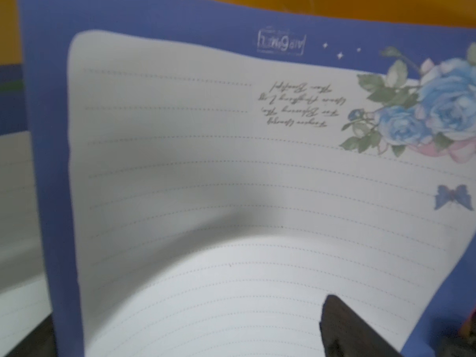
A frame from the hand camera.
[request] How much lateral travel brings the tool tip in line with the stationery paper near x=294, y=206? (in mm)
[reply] right: 43 millimetres
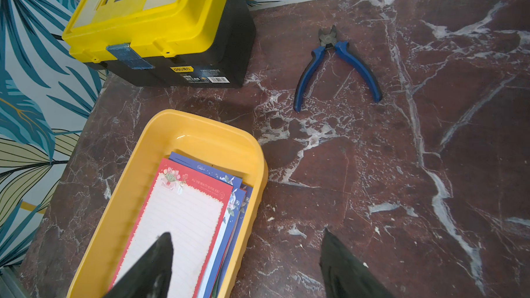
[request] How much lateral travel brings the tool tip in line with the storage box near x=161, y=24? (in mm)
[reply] left: 115 millimetres
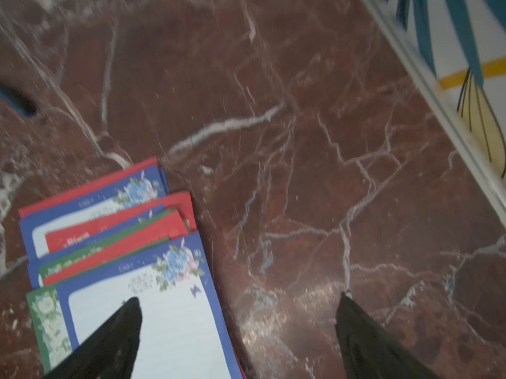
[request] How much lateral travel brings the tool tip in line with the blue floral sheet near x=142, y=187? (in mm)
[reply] left: 104 millimetres
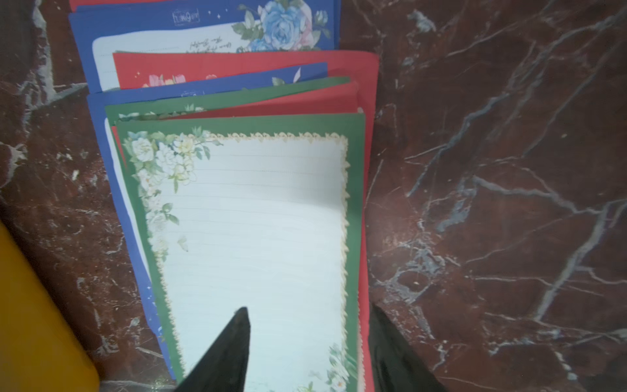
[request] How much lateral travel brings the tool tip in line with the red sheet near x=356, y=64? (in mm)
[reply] right: 26 millimetres
